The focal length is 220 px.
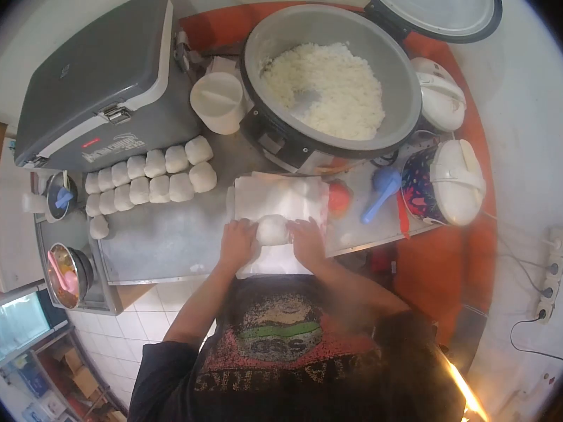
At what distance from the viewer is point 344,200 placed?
618mm

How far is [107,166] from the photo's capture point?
20.96 inches

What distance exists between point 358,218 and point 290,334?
480 millimetres

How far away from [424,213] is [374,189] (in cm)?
19.0

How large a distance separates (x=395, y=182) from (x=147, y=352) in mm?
783

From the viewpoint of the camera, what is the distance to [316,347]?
239mm

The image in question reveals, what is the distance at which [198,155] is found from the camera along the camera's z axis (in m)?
0.578

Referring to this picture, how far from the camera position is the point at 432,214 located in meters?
0.533

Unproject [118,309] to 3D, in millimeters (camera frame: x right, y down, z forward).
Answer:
(-651, 396, 614)

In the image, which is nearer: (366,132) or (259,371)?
(259,371)

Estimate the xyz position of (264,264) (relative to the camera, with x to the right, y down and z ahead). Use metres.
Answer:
(-0.051, 0.159, 0.624)

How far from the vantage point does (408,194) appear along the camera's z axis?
1.987ft

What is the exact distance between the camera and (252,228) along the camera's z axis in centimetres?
59.0

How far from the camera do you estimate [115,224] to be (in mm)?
585

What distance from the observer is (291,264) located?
2.029ft

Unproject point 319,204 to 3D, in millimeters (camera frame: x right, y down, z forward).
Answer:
(109, -18, 619)

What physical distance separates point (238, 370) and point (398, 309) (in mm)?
325

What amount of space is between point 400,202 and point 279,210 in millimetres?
416

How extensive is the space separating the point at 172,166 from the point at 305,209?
0.418 m
